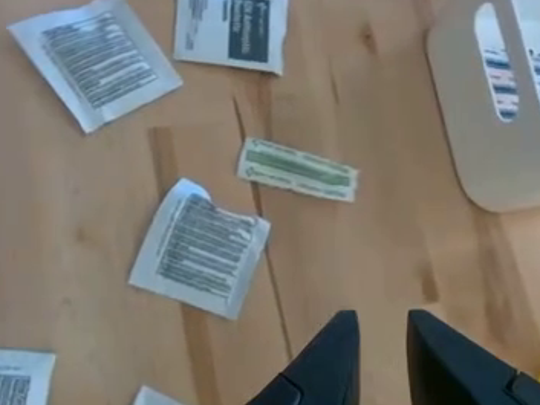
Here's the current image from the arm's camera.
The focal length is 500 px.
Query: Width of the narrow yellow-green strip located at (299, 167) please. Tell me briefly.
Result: In reality, the narrow yellow-green strip located at (299, 167) is 0.021 m wide.
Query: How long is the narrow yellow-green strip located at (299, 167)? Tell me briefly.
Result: Lengthwise, the narrow yellow-green strip located at (299, 167) comes in at around 0.062 m.
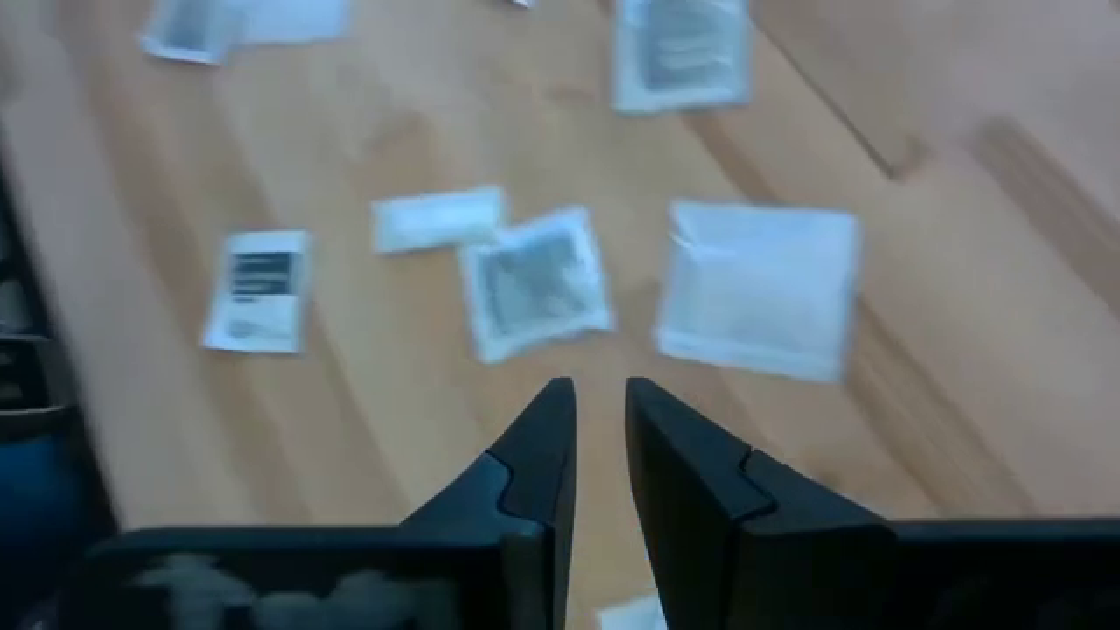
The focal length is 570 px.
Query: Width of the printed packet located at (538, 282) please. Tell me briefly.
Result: In reality, the printed packet located at (538, 282) is 0.058 m wide.
